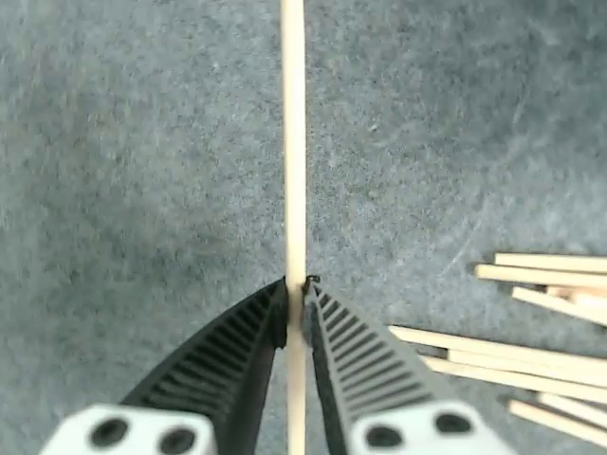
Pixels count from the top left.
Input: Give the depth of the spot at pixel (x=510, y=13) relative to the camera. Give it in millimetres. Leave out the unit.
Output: 162
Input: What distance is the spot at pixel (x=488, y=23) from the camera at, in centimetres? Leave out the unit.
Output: 16.4
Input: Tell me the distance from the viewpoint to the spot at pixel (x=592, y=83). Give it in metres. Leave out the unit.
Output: 0.158
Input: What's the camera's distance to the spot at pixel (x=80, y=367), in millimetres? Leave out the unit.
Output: 241
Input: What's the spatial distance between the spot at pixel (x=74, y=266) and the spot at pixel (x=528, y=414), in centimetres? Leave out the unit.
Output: 23.1
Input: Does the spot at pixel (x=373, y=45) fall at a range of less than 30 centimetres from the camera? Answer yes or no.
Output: yes
